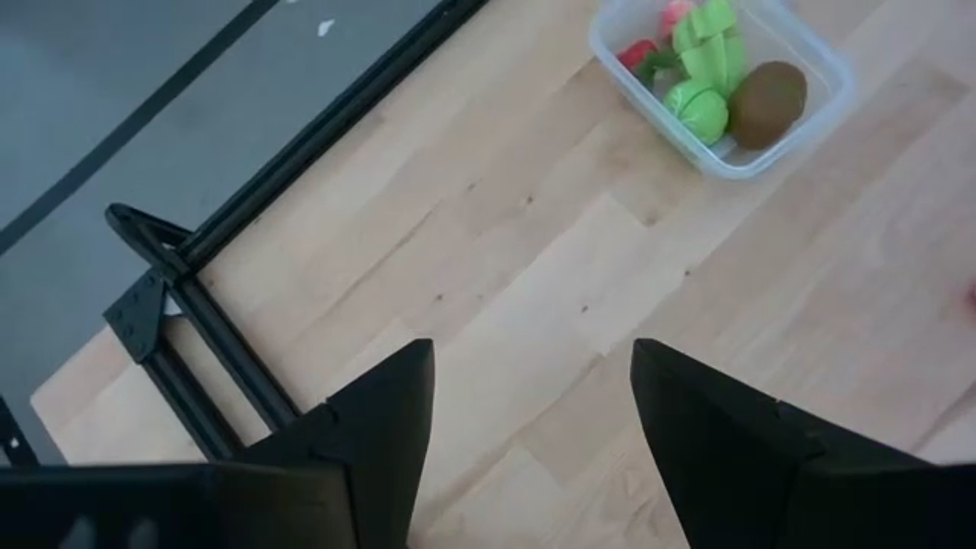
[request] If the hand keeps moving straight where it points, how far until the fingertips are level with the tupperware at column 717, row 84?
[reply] about 11.9 in
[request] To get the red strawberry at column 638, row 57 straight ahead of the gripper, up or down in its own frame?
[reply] up
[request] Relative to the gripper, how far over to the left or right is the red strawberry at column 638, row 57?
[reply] 4.2 in right
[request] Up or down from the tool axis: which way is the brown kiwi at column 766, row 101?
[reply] up
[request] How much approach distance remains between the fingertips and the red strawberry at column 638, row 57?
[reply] about 13.2 in
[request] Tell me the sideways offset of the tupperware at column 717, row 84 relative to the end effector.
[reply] 6.3 in right
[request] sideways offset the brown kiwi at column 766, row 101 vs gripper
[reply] 7.3 in right
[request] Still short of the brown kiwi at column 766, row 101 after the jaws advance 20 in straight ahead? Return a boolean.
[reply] false
